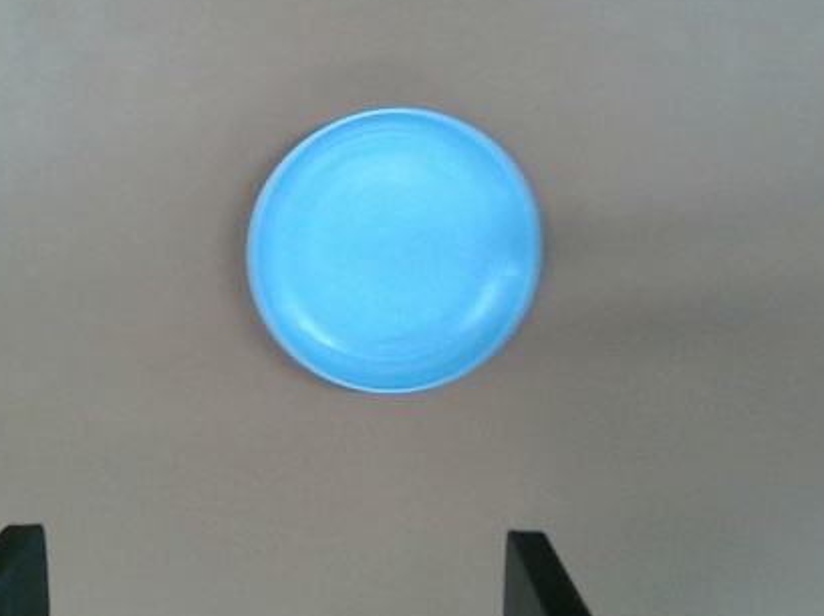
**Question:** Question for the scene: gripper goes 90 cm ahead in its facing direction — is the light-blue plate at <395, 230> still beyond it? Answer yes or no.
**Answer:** No.

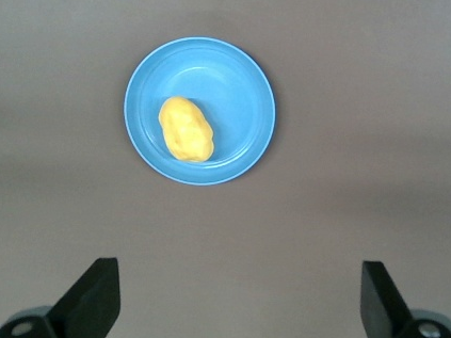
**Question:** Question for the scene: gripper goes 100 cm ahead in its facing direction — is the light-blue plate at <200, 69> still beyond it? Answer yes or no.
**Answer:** No.

